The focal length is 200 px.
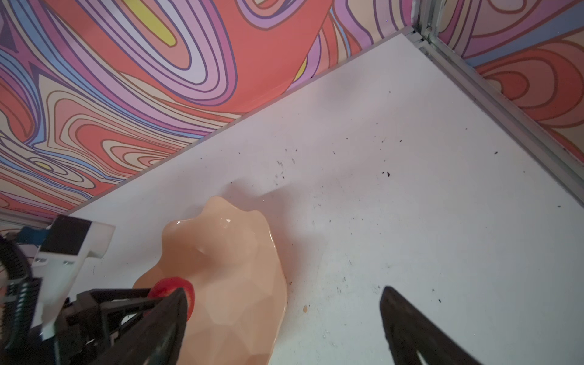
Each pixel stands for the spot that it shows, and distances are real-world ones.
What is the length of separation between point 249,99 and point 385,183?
13.93 inches

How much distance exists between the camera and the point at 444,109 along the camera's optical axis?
30.7cm

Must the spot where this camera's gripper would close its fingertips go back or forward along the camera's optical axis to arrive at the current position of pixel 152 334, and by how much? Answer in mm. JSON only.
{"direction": "back", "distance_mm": 25}

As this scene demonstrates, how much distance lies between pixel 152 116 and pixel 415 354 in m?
0.575

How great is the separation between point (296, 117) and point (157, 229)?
37.5 centimetres

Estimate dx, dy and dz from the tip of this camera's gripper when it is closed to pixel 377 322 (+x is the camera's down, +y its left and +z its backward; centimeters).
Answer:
(10.3, -11.4, -14.3)

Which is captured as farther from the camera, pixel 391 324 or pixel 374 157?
pixel 374 157

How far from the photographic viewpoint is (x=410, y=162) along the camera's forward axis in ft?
0.970

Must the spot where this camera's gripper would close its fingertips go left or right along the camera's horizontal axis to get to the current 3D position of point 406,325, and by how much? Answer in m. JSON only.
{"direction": "right", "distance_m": 0.048}

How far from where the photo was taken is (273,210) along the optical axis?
0.352 meters

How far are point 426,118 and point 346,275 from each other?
9.89 inches

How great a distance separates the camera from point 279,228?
1.097 ft

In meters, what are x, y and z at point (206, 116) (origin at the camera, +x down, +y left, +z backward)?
(-0.151, 0.186, -0.505)

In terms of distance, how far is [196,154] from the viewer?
19.73 inches

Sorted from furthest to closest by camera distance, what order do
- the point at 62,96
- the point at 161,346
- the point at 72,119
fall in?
the point at 72,119 > the point at 62,96 > the point at 161,346

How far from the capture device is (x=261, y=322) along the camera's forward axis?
263mm

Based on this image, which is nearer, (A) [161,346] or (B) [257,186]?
(A) [161,346]

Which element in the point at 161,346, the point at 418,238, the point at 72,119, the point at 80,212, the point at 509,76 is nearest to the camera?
the point at 161,346

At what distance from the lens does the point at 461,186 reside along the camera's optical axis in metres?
0.259

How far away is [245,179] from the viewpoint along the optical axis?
40.7 centimetres

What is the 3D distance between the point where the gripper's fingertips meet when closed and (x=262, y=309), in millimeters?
209

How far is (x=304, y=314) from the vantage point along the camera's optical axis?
0.883ft

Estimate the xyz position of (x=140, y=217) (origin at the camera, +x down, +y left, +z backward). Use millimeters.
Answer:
(80, 337, -489)

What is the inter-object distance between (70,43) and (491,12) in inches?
26.47

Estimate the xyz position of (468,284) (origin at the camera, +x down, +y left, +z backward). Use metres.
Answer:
(0.104, -0.203, -0.220)

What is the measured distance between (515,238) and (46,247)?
460mm
